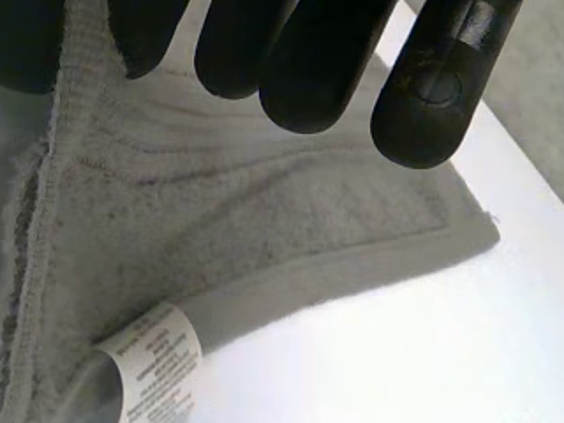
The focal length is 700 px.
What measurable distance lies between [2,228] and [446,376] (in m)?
0.22

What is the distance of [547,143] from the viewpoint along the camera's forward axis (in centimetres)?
64.4

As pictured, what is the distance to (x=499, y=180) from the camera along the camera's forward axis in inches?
21.90

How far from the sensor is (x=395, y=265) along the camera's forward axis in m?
0.34

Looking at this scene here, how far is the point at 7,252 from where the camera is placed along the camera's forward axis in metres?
0.19

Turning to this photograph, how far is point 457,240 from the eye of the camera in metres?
0.42

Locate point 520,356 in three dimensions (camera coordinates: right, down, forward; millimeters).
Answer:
(128, 77, 398)

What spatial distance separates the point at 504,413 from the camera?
0.35 m

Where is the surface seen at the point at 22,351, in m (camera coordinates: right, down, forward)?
(-0.068, 0.037, 0.178)

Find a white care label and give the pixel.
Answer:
(145,402)

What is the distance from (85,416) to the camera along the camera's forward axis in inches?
7.25

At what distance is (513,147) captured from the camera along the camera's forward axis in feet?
2.10
